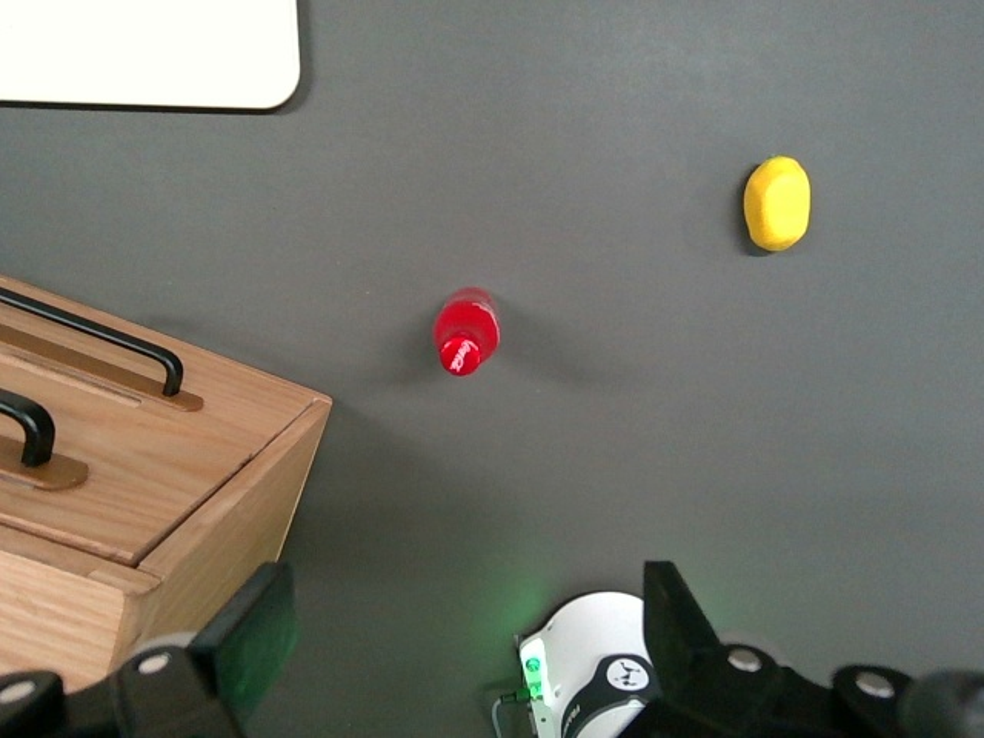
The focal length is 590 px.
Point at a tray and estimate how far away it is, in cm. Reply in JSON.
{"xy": [146, 53], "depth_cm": 50.2}
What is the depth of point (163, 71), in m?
0.506
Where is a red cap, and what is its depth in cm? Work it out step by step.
Pixel: (462, 360)
Opposite edges: (446, 342), (474, 370)
Apparent size = √((474 − 446)² + (370 − 342)²) = 40 px
Actual size ≈ 2.6 cm
Distance = focal length × actual size / apparent size = 590 × 2.6 / 40 = 38.4 cm
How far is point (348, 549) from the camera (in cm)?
62.9
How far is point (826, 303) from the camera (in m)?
0.578
